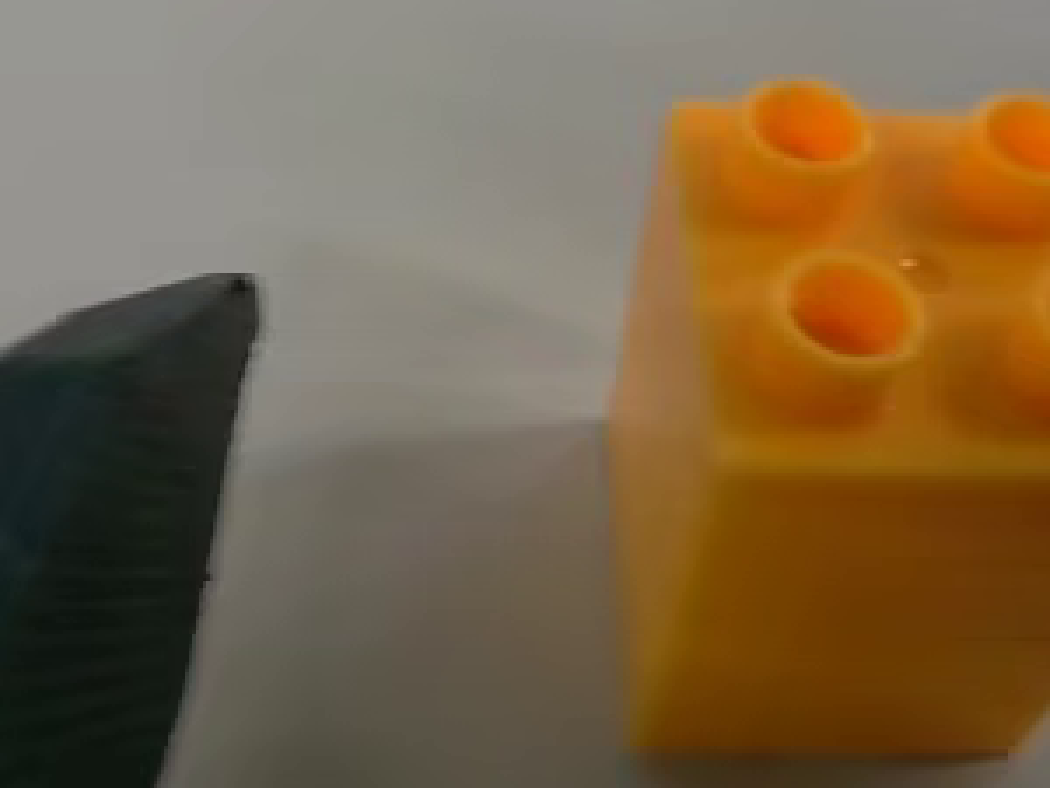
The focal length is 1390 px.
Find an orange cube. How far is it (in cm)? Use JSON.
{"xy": [915, 429], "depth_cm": 7.7}
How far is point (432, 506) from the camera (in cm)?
10.6
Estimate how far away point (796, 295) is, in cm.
7.9
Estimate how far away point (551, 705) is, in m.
0.098
